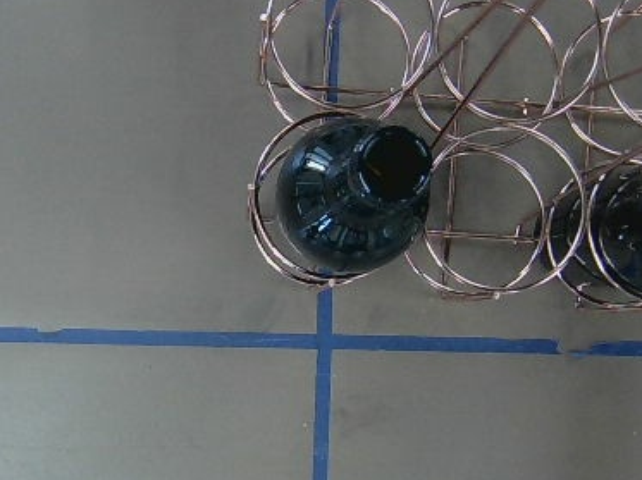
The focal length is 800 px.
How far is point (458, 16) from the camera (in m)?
0.523
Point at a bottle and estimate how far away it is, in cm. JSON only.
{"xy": [355, 178], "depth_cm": 27.4}
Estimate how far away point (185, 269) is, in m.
0.527
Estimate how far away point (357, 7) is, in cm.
52.3
